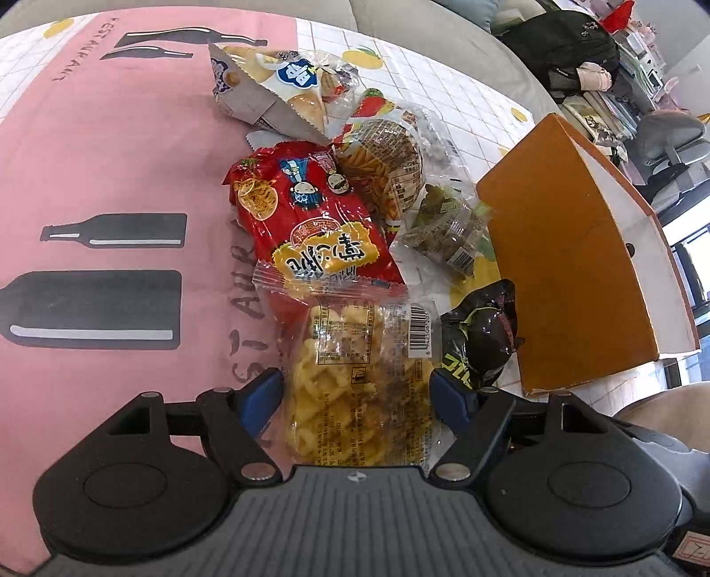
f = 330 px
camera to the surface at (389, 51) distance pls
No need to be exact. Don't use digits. thirty-eight centimetres
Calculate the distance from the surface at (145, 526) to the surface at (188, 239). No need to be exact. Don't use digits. sixteen centimetres
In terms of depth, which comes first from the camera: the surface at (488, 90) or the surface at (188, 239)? the surface at (188, 239)
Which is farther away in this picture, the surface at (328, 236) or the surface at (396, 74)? the surface at (396, 74)
